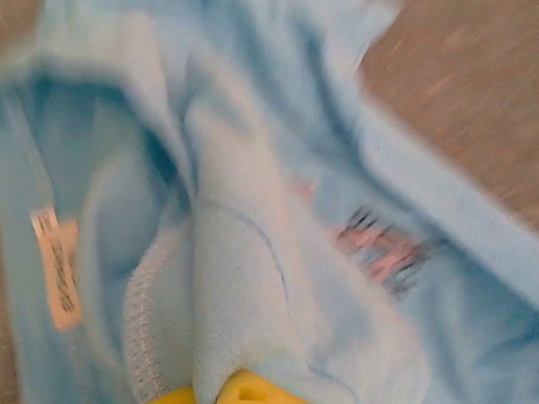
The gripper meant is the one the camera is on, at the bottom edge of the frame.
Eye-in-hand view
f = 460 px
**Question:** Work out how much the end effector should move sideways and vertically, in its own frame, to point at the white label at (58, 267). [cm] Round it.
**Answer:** left by 7 centimetres, down by 3 centimetres

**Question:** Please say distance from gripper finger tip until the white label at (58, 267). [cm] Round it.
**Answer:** roughly 13 centimetres

